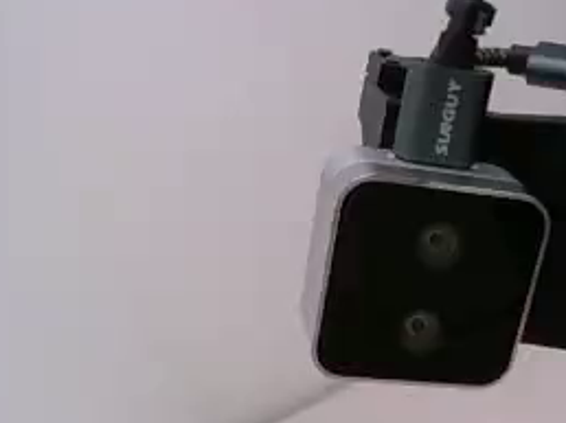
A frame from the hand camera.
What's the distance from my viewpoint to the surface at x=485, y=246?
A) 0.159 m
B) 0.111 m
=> A
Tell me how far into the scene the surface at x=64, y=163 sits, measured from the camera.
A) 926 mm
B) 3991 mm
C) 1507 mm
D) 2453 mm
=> A
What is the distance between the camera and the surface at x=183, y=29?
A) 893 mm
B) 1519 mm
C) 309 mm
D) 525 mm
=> A
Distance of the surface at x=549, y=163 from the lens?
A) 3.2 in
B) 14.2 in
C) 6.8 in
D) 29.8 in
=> C
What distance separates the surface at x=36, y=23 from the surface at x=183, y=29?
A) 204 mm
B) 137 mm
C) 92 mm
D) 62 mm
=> B
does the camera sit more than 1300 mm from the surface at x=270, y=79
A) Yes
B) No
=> B
